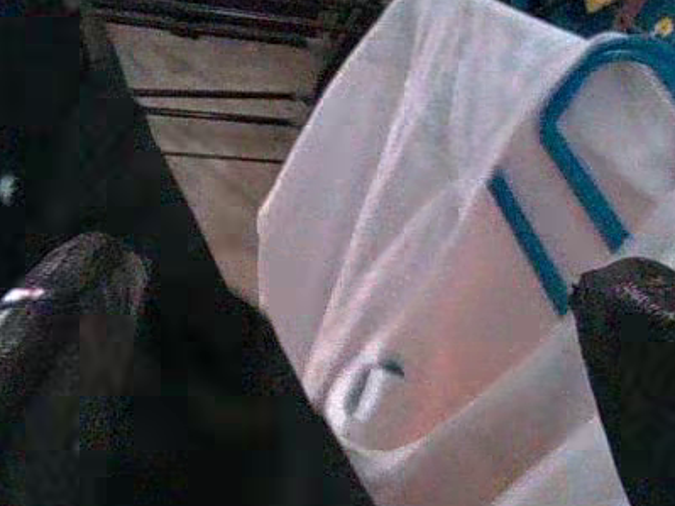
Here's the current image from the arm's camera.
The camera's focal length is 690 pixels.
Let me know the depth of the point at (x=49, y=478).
~6.7cm

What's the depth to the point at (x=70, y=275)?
~7.9cm

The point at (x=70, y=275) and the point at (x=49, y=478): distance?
~2.3cm

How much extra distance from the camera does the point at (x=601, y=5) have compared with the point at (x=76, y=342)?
~74.6cm

